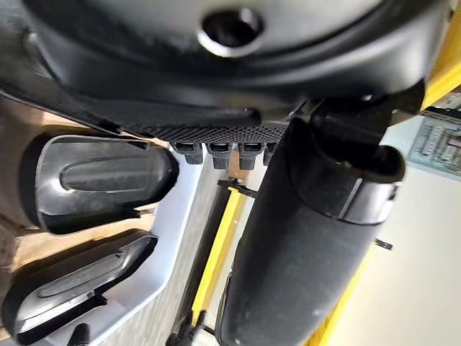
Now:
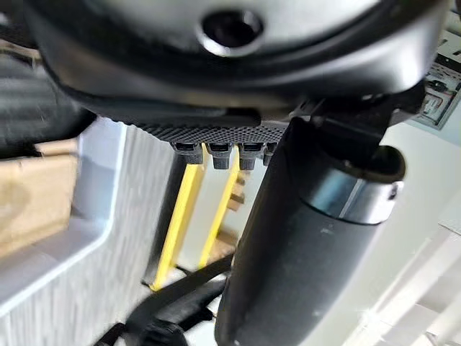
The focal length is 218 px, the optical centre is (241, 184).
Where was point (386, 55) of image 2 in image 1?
on the gripper
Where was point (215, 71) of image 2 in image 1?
on the gripper
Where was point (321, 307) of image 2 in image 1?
on the gripper
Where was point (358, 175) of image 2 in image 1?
on the gripper
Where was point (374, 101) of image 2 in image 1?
on the gripper
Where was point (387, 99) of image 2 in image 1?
on the gripper
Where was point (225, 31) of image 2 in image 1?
on the gripper
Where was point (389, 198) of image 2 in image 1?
on the gripper
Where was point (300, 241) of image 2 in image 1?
on the gripper
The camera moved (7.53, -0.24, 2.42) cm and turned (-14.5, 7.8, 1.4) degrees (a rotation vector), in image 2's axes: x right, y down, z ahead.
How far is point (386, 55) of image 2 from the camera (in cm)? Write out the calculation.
In image 1: it moves with the camera, so can't triangulate
Depth ≈ 4.0 cm
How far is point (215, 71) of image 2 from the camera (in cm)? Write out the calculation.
In image 1: it moves with the camera, so can't triangulate
Depth ≈ 4.6 cm
